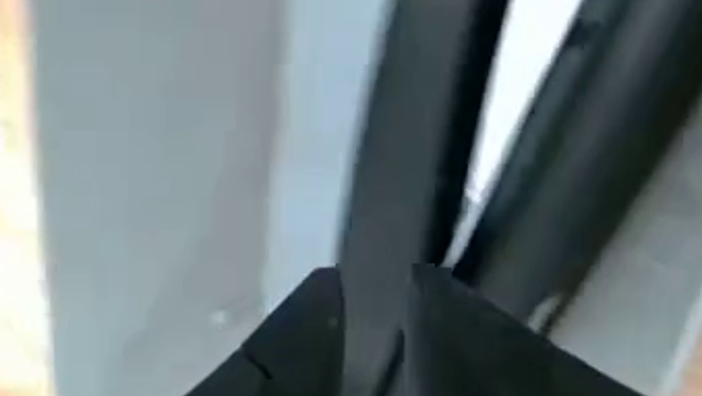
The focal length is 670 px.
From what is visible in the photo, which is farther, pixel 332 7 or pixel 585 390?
pixel 332 7

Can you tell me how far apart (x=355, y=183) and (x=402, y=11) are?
0.042 m

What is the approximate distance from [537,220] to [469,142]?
2.4 centimetres

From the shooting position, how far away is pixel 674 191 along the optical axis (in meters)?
0.142

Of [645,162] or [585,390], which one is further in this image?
[645,162]

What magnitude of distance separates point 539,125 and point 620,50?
2.2cm

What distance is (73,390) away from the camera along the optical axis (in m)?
0.186

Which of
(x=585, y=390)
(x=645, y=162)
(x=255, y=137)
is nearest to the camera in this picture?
(x=585, y=390)

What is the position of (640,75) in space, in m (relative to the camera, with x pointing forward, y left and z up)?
(0.106, -0.045, 0.019)

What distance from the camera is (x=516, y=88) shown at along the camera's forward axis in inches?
5.17

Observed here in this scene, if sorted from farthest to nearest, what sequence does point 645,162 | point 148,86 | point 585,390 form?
point 148,86 > point 645,162 > point 585,390

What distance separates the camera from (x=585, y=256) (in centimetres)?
12.6

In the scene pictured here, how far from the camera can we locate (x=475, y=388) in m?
0.076

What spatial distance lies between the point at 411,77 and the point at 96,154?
8.2 cm

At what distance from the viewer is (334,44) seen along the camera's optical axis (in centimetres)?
18.7

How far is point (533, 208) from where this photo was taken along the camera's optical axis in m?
0.123

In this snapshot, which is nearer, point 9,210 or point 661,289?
point 661,289

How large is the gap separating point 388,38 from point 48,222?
0.310 ft

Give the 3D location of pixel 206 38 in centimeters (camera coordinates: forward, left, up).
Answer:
(17.6, 3.9, 4.3)

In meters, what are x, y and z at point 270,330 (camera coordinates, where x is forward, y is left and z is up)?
(0.079, 0.010, -0.016)

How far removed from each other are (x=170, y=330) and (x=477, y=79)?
0.129m

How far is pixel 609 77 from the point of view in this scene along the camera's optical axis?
10.8cm

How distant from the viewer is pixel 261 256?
8.95 inches
